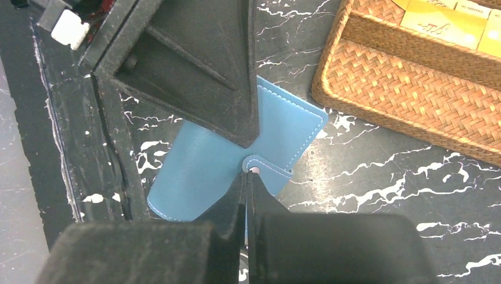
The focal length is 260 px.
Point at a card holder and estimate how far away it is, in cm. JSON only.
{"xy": [205, 160], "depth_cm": 14.7}
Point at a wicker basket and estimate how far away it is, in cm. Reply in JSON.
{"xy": [415, 83], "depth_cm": 30.6}
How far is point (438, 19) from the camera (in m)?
0.30
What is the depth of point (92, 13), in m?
0.08
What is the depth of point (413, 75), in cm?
30.6
